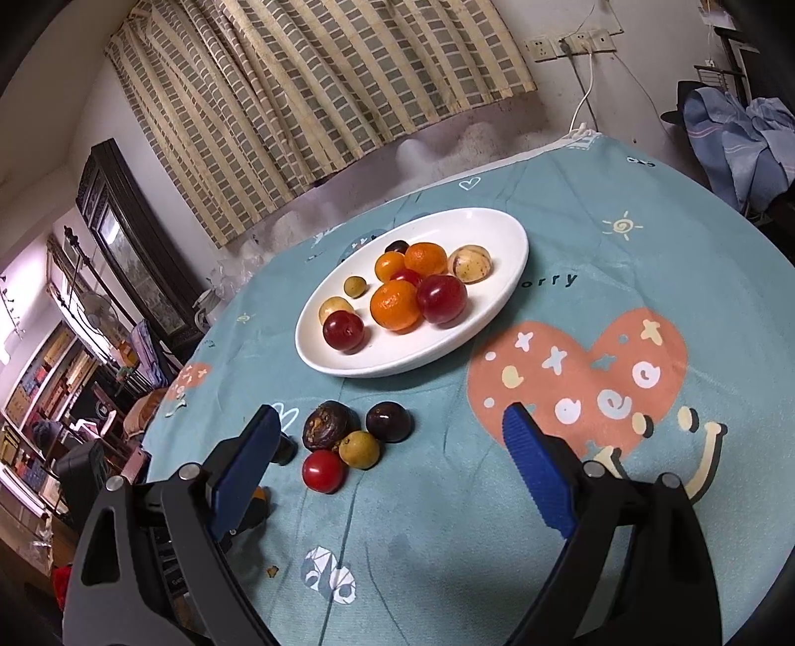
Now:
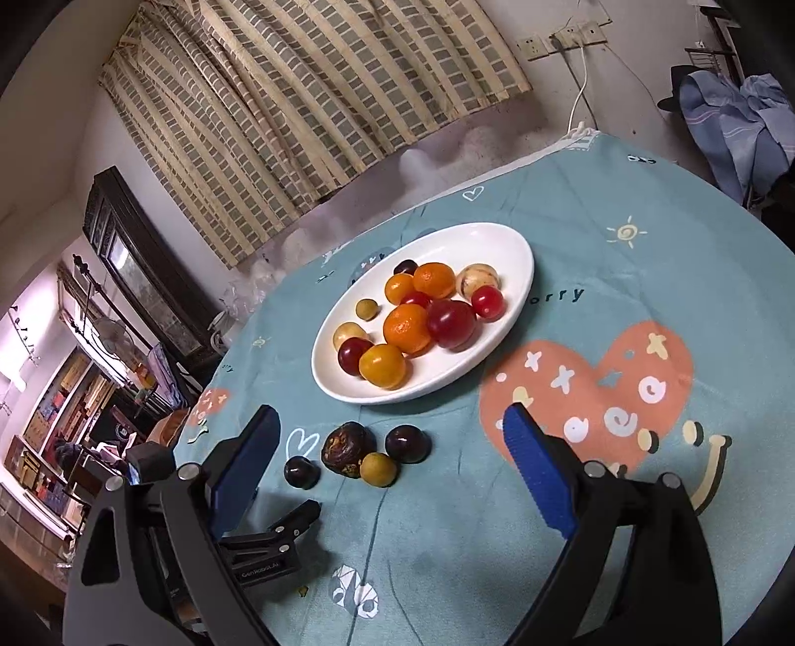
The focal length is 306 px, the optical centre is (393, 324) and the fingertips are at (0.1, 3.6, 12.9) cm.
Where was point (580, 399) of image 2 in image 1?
[572, 380]
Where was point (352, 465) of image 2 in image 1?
[334, 446]
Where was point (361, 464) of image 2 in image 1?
[342, 444]
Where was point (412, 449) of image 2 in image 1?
[394, 426]
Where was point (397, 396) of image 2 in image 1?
[381, 370]
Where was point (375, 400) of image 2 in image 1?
[359, 372]
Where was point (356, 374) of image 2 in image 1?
[340, 347]
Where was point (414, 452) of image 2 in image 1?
[397, 431]
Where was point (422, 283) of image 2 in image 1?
[413, 262]
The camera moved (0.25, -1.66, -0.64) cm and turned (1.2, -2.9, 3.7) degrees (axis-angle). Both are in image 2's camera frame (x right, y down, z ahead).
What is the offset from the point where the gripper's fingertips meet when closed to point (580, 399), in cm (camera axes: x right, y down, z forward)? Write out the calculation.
Same point in image 1: (572, 380)
Lens distortion: too large to triangulate
Depth by eye ≈ 16.1 cm
Right of the camera ≈ 11.7 cm
Down from the camera ≈ 4.7 cm
Offset = (right, down, depth) - fingertips = (11.7, 4.7, 16.1) - (0.1, 3.6, 12.9) = (11.6, 1.1, 3.2) cm
If I closed now, would that point be between the fingertips? no
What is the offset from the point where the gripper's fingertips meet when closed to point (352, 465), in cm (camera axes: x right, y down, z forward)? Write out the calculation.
Same point in image 1: (334, 446)
Lens distortion: too large to triangulate
Depth by eye ≈ 21.3 cm
Right of the camera ≈ -3.1 cm
Down from the camera ≈ 10.7 cm
Offset = (right, down, depth) - fingertips = (-3.1, 10.7, 21.3) - (0.1, 3.6, 12.9) = (-3.2, 7.1, 8.4) cm
If I closed now, would that point be between the fingertips? no
